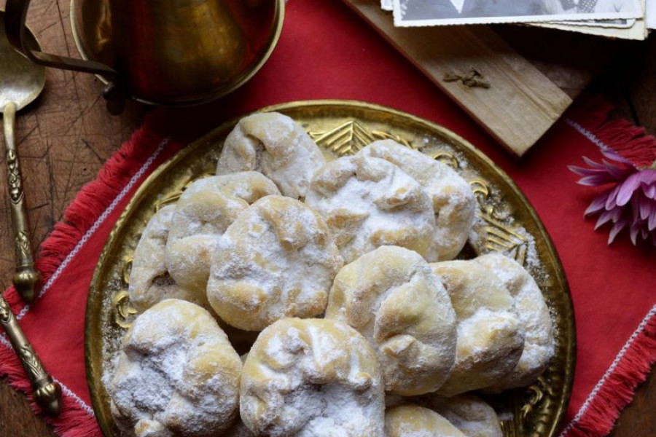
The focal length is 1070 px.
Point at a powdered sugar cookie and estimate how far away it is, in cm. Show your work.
Position in the image: (399, 316)
Opposite edges: (362, 256), (439, 386)
Apparent size = sqrt((439 - 362)**2 + (386 - 256)**2) = 151 px
Real size ~ 6.1 cm
Depth = focal length * real size / apparent size = 1070 * 6.1 / 151 = 43.2 cm
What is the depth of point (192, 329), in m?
0.44
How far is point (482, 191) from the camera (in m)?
0.51
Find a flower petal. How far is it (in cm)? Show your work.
Position in the image: (595, 180)
Opposite edges: (576, 181), (616, 180)
Apparent size = sqrt((616 - 576)**2 + (181 - 180)**2) = 40 px
Real size ~ 2.0 cm
Depth = focal length * real size / apparent size = 1070 * 2.0 / 40 = 53.5 cm
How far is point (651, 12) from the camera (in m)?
0.55
